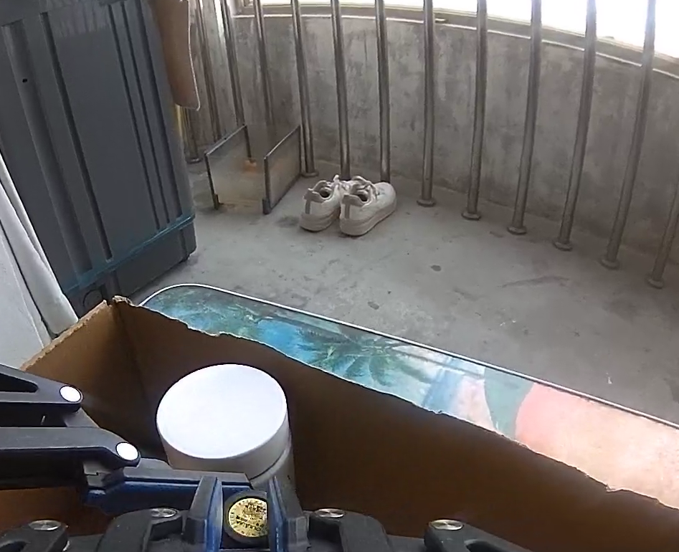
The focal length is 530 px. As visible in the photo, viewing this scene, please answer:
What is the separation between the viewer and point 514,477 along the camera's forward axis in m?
0.172

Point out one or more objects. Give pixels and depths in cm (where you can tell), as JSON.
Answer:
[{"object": "white-capped jar", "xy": [221, 419], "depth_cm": 18.9}, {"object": "grey cabinet", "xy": [75, 124], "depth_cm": 94.3}, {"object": "open cardboard box", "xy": [428, 446], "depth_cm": 18.7}, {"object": "balcony railing", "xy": [535, 88], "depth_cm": 130.3}, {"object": "gold-labelled cap", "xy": [245, 518]}]

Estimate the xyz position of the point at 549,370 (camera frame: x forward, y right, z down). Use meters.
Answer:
(1.057, 0.455, 0.183)

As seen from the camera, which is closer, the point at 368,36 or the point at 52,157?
the point at 52,157

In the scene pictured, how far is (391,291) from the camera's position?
49.78 inches

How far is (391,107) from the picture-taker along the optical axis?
62.33 inches

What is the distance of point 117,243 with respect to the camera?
1.115m

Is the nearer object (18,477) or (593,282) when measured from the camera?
(18,477)

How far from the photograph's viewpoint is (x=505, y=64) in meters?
1.317

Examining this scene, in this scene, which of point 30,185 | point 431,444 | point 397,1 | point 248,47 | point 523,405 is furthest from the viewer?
point 248,47

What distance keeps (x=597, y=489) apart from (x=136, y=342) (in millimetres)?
231

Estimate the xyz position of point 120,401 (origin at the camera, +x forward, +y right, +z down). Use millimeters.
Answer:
(273, -123, 70)

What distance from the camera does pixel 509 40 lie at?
4.174 ft

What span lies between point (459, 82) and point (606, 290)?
2.254 feet

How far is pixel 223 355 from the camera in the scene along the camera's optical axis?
0.229 meters

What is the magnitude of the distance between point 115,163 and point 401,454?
40.94 inches

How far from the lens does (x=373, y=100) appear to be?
62.81 inches

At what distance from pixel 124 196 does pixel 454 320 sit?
2.582 ft
